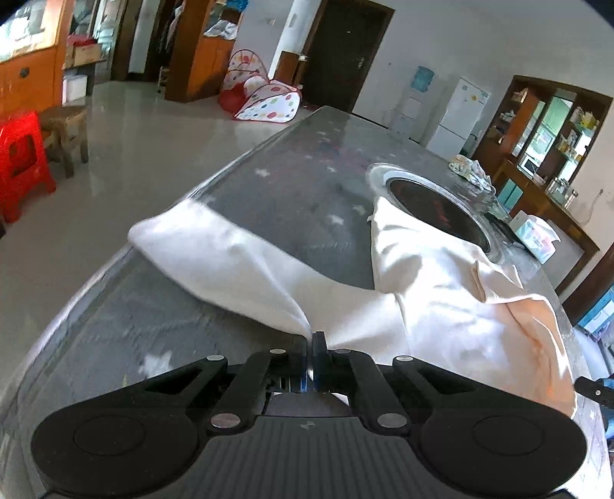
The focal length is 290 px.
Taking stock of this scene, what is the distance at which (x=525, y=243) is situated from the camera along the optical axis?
54.5 cm

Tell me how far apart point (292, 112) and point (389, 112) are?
189.6 cm

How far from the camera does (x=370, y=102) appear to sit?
12.266 ft

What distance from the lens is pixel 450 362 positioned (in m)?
0.215

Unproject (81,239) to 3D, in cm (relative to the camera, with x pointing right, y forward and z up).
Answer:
(-101.1, 96.7, 13.3)

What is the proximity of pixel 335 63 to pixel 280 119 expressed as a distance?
6.264 feet

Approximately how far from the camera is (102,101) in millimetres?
2192

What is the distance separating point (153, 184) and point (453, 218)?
1519 millimetres

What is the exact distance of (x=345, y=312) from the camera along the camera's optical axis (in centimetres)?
20.9

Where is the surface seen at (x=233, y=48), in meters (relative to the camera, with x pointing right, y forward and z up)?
(-0.957, 2.699, 2.794)

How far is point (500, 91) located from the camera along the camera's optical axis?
295.5 centimetres

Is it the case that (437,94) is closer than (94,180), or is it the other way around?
(94,180)

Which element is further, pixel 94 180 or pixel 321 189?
pixel 94 180

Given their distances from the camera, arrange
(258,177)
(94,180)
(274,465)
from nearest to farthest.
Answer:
1. (274,465)
2. (258,177)
3. (94,180)

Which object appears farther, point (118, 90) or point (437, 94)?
point (437, 94)

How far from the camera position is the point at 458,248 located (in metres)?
0.375

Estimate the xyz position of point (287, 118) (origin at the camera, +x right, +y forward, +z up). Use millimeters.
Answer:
(-224, 2696, 1589)

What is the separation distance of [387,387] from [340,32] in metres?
4.755

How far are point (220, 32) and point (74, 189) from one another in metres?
2.613

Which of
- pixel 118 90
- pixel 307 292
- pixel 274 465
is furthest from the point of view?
pixel 118 90

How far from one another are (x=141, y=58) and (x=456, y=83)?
463.4 centimetres

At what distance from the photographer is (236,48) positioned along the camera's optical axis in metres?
2.712

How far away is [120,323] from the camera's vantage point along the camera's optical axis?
0.159m
